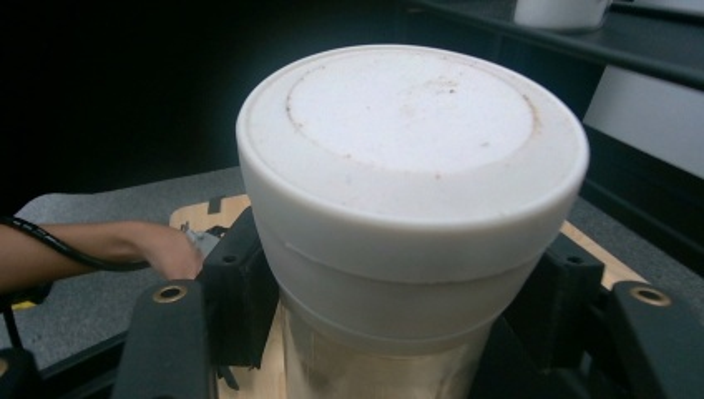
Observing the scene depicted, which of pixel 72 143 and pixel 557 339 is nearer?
pixel 557 339

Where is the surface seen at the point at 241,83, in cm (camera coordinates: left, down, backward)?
(41.7, -43.7, -136.8)

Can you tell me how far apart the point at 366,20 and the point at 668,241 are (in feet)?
5.126

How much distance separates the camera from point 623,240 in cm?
158.7

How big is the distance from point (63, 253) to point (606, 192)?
6.684ft

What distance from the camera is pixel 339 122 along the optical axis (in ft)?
0.197

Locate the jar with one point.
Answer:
(382,366)

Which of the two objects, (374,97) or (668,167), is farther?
(668,167)

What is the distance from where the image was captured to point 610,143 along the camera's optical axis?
5.559 feet

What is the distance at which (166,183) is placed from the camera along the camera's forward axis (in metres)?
1.696

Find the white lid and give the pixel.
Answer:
(414, 142)

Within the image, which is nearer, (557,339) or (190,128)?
(557,339)

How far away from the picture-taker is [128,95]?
4.063ft

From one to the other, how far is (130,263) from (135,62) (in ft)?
3.425

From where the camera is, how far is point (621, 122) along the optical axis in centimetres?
167.0

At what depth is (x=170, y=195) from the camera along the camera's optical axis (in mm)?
1621

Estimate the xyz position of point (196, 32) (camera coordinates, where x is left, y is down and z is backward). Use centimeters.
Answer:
(52.4, -56.5, -121.6)

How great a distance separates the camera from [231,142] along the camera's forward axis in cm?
148.0

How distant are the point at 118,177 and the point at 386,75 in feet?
5.218
